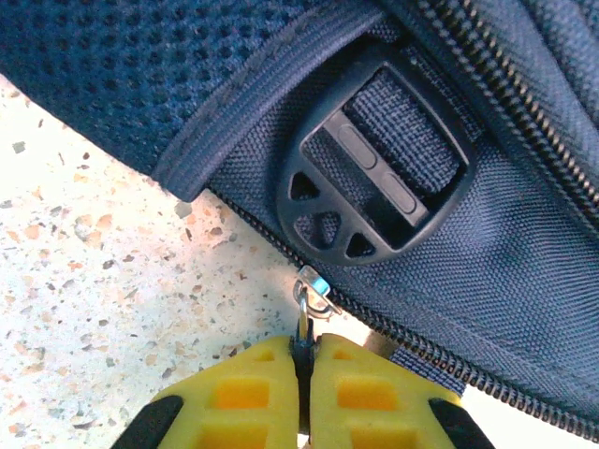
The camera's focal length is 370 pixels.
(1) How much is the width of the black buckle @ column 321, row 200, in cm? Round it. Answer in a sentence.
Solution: The true width of the black buckle @ column 321, row 200 is 4 centimetres.
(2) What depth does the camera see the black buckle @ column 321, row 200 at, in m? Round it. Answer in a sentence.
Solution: From the lens, the black buckle @ column 321, row 200 is about 0.07 metres away.
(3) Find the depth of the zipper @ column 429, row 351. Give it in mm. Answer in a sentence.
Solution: The zipper @ column 429, row 351 is at a depth of 78 millimetres.
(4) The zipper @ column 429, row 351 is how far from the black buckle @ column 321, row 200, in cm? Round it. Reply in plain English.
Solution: Straight-line distance, the black buckle @ column 321, row 200 to the zipper @ column 429, row 351: 4 centimetres.
